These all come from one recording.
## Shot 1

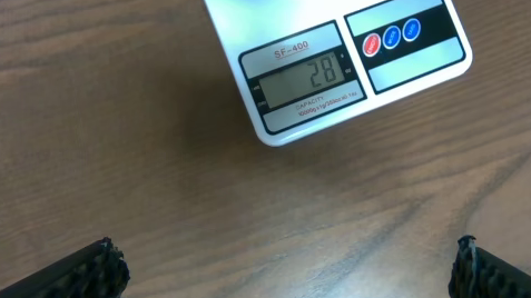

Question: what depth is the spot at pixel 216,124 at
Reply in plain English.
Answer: Roughly 237 mm from the viewpoint.

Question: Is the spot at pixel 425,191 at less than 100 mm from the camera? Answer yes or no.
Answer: No

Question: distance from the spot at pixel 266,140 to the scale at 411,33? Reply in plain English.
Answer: They're about 118 mm apart.

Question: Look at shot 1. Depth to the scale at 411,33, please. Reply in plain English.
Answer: Depth: 229 mm.

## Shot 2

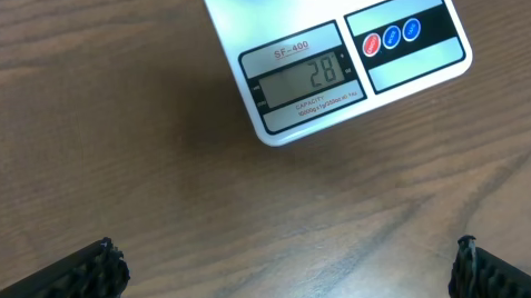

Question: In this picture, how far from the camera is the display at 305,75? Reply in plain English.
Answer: About 225 mm from the camera.

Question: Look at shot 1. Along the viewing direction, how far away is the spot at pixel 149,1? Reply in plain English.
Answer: The spot at pixel 149,1 sits about 252 mm away.

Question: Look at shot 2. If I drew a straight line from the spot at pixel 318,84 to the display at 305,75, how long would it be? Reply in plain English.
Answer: Just about 10 mm.

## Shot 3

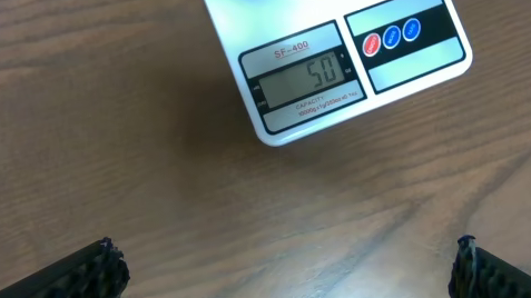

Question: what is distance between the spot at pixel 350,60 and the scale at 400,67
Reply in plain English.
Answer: They're about 33 mm apart.

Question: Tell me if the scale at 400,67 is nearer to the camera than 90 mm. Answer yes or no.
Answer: No

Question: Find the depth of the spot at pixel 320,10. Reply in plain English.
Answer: Maybe 228 mm.

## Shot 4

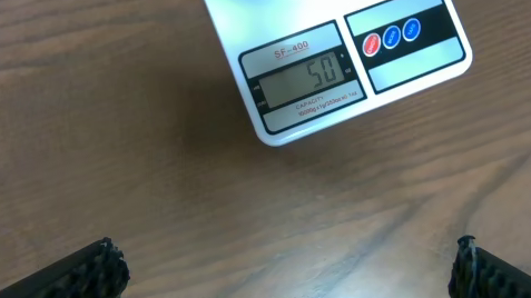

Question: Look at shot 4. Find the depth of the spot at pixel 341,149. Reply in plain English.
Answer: The spot at pixel 341,149 sits about 233 mm away.

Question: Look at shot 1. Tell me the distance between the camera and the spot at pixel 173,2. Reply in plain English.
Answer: It's roughly 251 mm from the lens.

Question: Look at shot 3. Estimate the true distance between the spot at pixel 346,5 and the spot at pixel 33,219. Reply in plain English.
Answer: ~237 mm

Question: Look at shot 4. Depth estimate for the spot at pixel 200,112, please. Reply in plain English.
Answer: Roughly 238 mm.

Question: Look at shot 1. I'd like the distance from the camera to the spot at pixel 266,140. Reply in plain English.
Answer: The depth is 221 mm.

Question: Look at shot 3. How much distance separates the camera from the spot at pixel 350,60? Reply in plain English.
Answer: Looks like 226 mm.

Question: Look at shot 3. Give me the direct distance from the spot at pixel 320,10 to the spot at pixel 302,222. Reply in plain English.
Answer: Best guess: 136 mm.

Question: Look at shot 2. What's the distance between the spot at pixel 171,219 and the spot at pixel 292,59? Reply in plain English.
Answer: Somewhere around 125 mm.

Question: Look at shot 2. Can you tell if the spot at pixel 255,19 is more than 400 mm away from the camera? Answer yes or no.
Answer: No

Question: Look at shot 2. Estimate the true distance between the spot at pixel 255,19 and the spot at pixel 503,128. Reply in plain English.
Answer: Approximately 181 mm.

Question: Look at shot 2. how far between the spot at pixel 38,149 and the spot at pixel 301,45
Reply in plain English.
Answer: Estimated: 179 mm.

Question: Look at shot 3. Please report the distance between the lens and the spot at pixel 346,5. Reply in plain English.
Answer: 229 mm.

